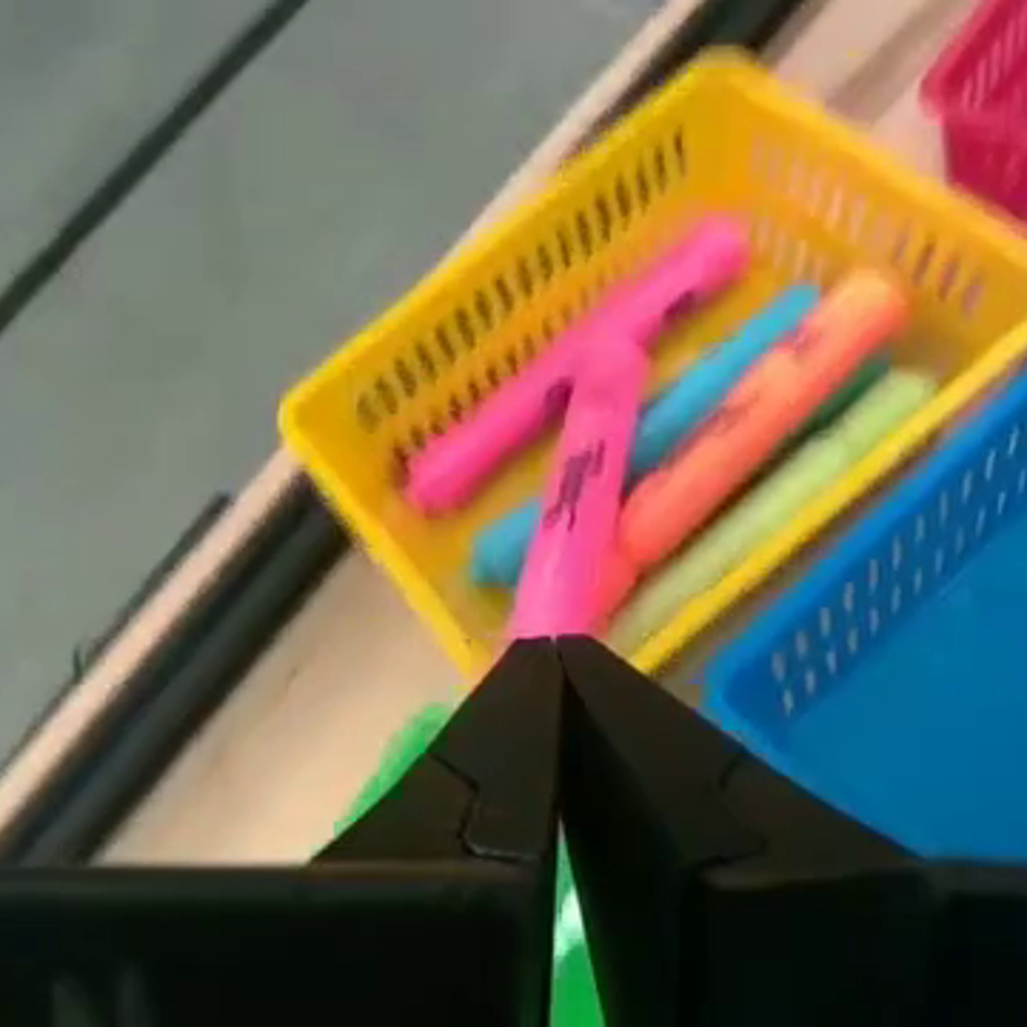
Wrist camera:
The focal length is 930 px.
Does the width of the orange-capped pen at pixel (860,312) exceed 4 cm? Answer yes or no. No.
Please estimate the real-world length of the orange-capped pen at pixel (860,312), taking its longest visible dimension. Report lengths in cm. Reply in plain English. From one end to the other, the orange-capped pen at pixel (860,312) is roughly 9.2 cm.
